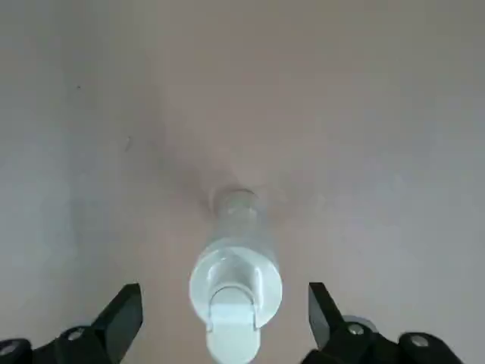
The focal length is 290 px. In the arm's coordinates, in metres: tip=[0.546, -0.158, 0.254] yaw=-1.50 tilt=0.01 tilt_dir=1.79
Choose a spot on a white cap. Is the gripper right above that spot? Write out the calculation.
White cap: pixel (233, 337)
Going straight down, the gripper lands at: (227, 283)
Error right in the picture ≈ 0.003 m
Error up in the picture ≈ -0.028 m
Picture right, in the arm's axes = (cos(yaw), sin(yaw)) = (cos(-1.50), sin(-1.50)) = (0.071, -0.997)
Picture up, in the arm's axes = (-sin(yaw), cos(yaw)) = (0.997, 0.071)
Move = error right × picture right + error up × picture up = 0.003 × (0.071, -0.997) + (-0.028) × (0.997, 0.071) = (-0.028, -0.005) m
Target = tip + move = (0.546, -0.158) + (-0.028, -0.005) = (0.518, -0.163) m
Length of the move = √((-0.028)² + (-0.005)²) = 0.028 m
Lined up (within 0.02 m)? 0.028 ≥ 0.02, so no
